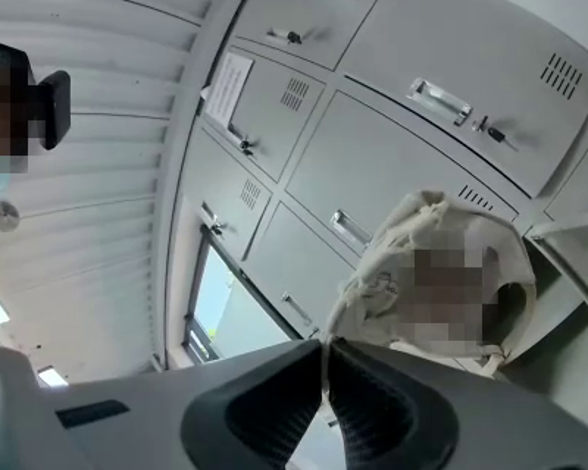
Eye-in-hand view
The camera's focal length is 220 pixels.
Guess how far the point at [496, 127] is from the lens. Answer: 232 millimetres.
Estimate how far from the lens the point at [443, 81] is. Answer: 274 millimetres.
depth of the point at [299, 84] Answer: 453 millimetres.
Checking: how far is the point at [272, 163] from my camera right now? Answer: 546 millimetres.
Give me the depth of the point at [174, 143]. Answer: 1526 millimetres.
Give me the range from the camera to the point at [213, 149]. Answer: 690 millimetres.
